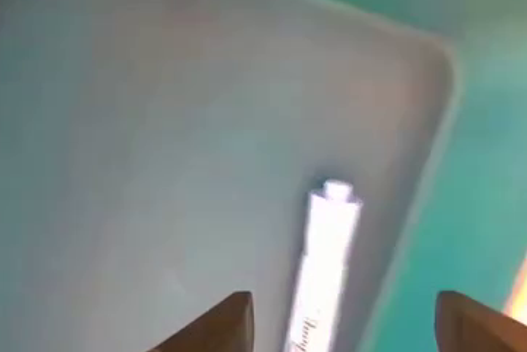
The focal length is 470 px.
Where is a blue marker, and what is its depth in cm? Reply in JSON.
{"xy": [310, 317], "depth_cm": 20.0}
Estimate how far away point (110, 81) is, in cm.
16.3
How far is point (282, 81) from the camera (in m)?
0.17
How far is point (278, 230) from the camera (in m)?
0.19
